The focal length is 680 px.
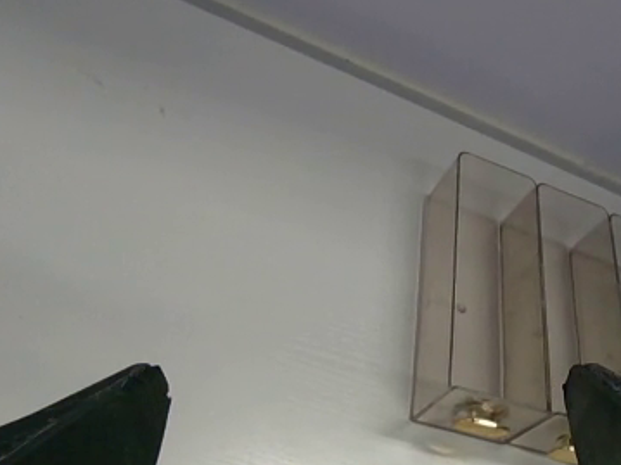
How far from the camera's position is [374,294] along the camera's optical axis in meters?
0.521

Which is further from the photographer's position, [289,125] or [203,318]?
[289,125]

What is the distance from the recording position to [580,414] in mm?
132

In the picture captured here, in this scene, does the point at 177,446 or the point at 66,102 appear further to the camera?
the point at 66,102

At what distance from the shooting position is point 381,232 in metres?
0.560

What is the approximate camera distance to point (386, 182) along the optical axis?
59.5 centimetres

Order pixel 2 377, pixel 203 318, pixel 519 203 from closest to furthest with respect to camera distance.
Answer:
pixel 2 377 → pixel 203 318 → pixel 519 203

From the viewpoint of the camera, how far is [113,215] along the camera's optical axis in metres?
0.485

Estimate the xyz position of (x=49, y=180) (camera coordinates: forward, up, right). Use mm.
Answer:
(484, 33, -174)

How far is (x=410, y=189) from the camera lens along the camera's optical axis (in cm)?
60.0

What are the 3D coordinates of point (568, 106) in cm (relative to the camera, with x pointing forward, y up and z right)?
(69.6, 13.2, 26.9)

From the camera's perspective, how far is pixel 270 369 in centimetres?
45.6

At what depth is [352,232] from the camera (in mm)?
549

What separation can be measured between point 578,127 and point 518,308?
27.2 cm

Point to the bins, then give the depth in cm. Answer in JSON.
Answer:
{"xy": [524, 313], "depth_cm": 53.0}

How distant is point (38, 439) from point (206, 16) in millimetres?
580

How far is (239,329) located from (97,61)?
248 millimetres

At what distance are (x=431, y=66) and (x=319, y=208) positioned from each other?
0.779 ft
